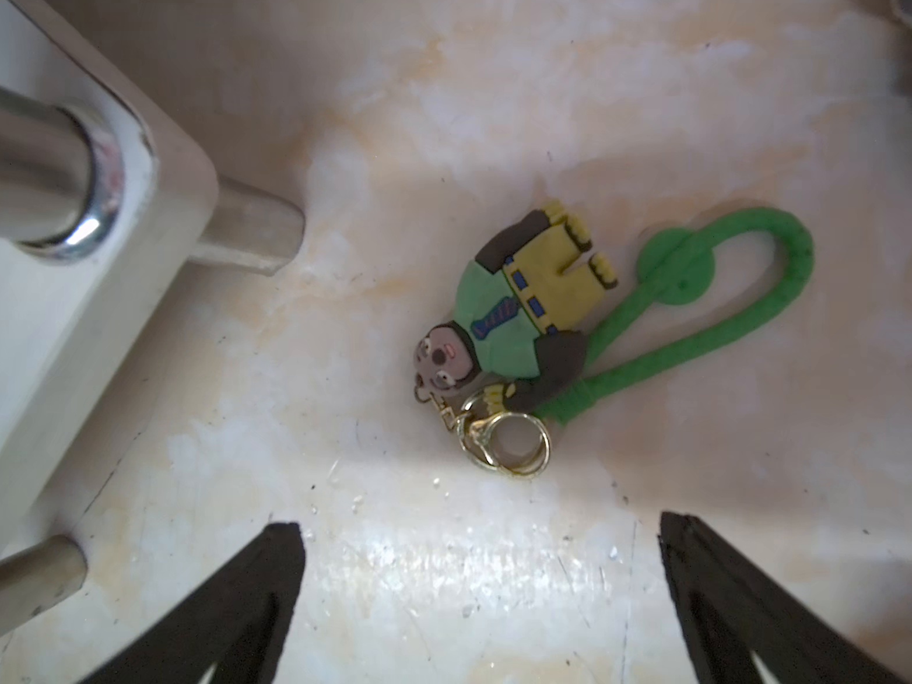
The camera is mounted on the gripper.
<question>Looking at this frame, how far are the fingertips from the small toy keychain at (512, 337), in centimetres? No need to be exact.</question>
<answer>5</answer>
